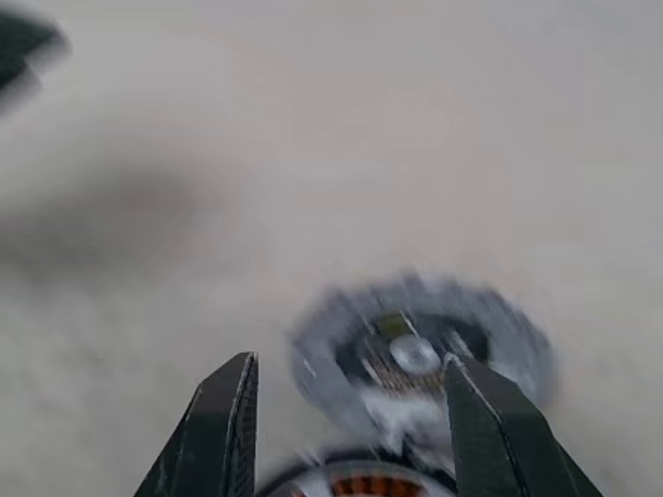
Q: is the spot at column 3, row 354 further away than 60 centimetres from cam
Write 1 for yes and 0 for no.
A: 0
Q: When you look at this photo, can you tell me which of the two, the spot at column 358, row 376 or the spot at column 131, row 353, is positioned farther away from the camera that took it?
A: That would be the spot at column 131, row 353.
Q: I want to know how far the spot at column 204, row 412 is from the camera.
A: About 7.8 centimetres.
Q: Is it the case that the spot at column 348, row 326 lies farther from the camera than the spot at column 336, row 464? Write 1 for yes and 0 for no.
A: 1
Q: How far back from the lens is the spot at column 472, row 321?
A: The depth is 20.3 centimetres.
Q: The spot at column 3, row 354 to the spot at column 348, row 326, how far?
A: Somewhere around 15.3 centimetres.
